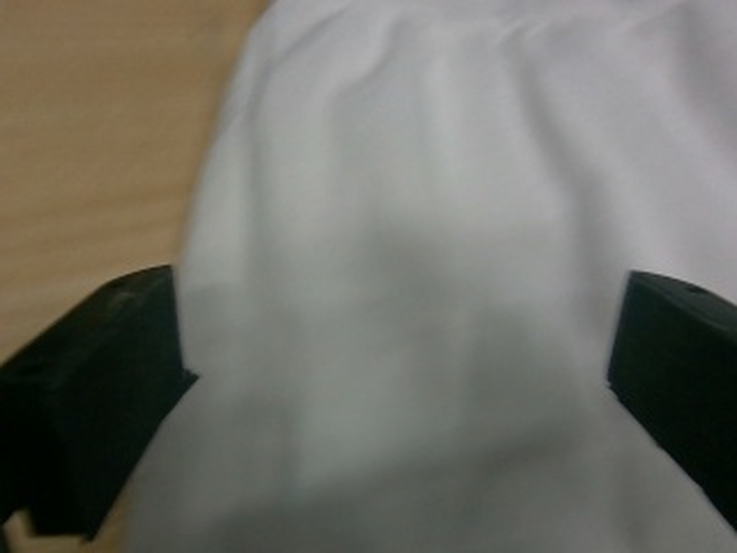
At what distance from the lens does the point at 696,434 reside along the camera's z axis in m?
0.081

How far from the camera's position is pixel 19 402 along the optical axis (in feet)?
0.196

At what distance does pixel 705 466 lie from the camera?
0.079 m

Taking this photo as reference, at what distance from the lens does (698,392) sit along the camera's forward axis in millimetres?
80

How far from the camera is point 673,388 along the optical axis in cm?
8.5

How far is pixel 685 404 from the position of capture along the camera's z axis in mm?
83
